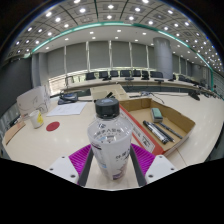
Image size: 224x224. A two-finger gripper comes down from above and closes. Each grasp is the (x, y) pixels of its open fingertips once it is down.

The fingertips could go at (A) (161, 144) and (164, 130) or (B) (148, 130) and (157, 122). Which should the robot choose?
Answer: A

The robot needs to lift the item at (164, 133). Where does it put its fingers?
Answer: [[150, 135], [163, 128]]

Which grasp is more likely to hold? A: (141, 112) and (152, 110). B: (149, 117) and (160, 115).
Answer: B

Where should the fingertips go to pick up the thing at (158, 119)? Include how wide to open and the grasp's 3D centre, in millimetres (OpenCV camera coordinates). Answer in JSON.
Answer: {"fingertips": [[149, 118], [164, 121]], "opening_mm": 81, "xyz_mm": [213, 40, 379]}

